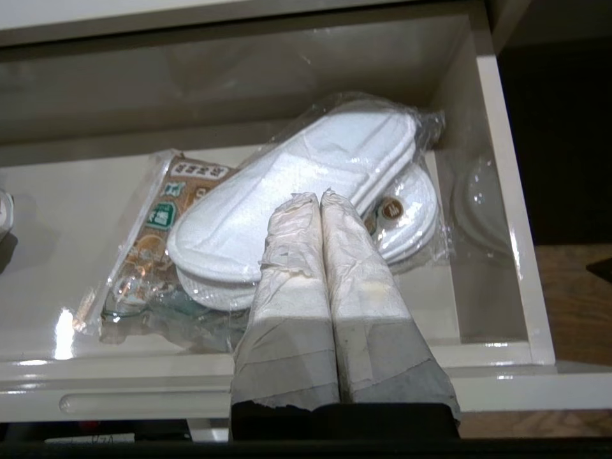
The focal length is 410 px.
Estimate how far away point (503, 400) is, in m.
0.23
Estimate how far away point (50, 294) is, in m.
0.47
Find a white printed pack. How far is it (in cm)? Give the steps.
Pixel: (350, 152)
Edge pixels: (183, 286), (403, 107)
Size in pixels = sqrt((403 - 183)^2 + (286 - 107)^2) = 284 px
Actual size: about 25.5 cm
Depth = focal length * actual size / size in pixels = 410 * 25.5 / 284 = 36.8 cm
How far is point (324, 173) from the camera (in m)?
0.34
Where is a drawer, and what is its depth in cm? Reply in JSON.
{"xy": [47, 113], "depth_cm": 45.7}
